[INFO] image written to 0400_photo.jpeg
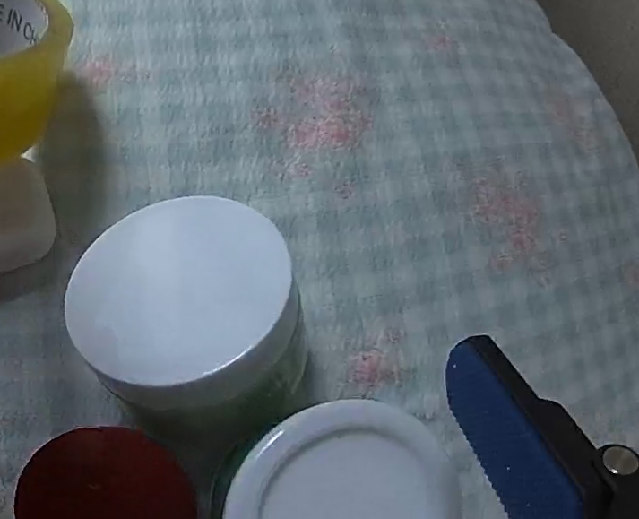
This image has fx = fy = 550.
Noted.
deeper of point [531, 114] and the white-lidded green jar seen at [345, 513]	Point [531, 114]
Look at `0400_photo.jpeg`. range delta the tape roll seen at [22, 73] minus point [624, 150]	-0.153 m
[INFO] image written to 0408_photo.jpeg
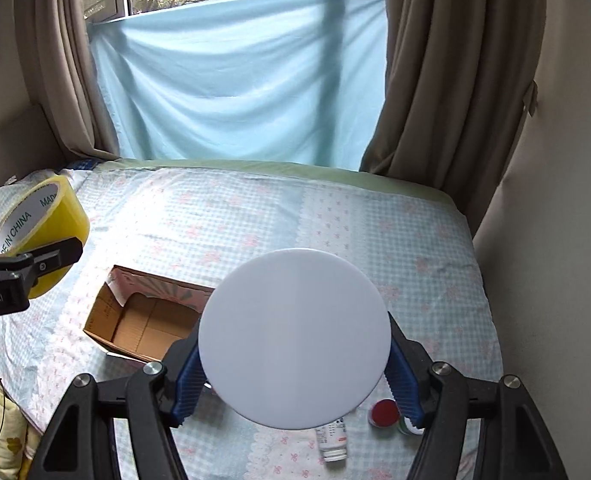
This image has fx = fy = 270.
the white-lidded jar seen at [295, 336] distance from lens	0.079 m
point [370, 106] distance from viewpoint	0.870 m
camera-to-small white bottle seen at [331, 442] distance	0.332 m
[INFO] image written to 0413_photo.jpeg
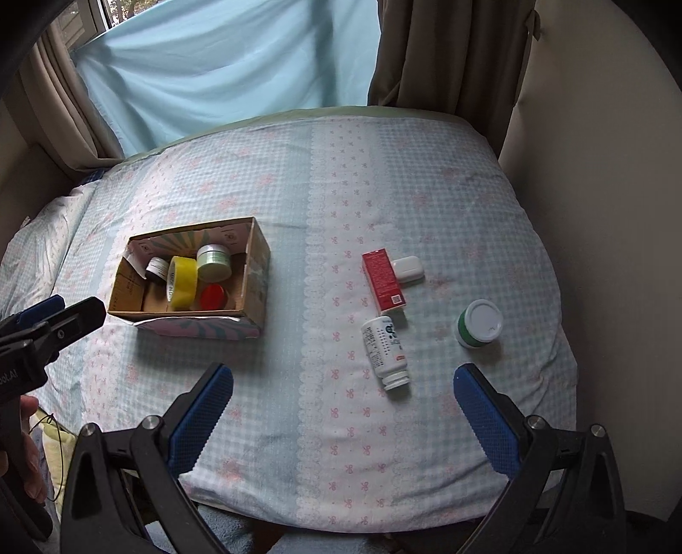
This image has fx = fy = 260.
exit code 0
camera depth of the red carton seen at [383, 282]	0.411 m
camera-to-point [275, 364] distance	0.405 m
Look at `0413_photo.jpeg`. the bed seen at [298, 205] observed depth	0.526 m
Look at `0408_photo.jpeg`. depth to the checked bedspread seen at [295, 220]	0.703 m
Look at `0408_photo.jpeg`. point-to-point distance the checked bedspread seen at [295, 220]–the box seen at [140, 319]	0.465 m
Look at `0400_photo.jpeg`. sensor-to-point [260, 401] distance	0.156 m
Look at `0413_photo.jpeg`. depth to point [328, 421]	0.360 m
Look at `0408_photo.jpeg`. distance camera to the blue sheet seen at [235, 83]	0.879 m
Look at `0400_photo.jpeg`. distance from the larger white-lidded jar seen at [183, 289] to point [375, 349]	0.092 m
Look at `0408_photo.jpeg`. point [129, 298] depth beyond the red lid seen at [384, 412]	0.174 m
